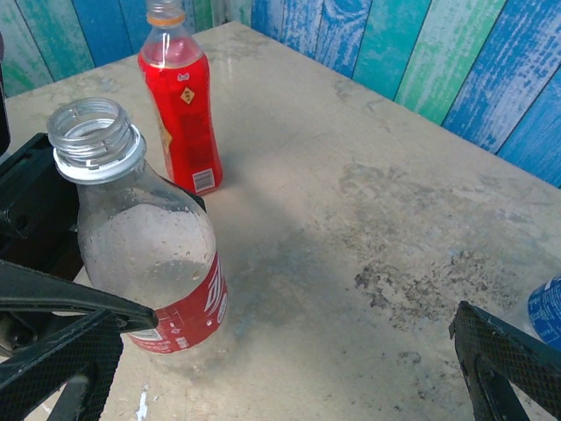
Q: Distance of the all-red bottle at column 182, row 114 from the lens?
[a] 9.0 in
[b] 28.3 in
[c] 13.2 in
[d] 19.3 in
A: [c]
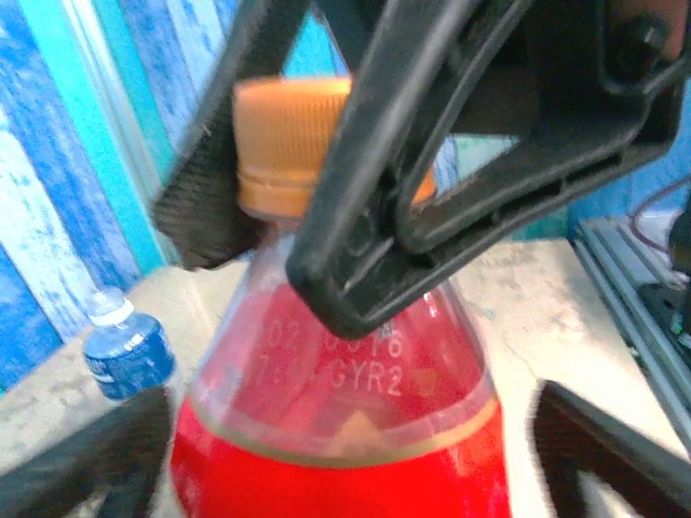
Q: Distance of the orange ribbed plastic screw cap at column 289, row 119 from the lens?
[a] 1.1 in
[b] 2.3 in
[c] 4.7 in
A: [b]
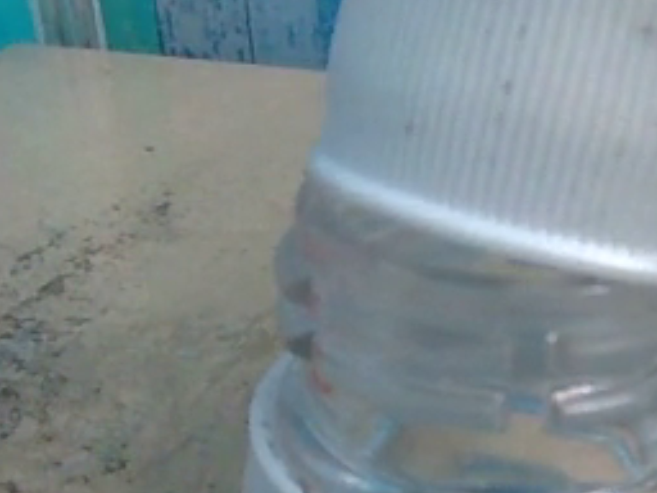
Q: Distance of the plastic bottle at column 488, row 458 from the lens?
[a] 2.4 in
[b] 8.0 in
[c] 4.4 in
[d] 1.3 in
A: [a]
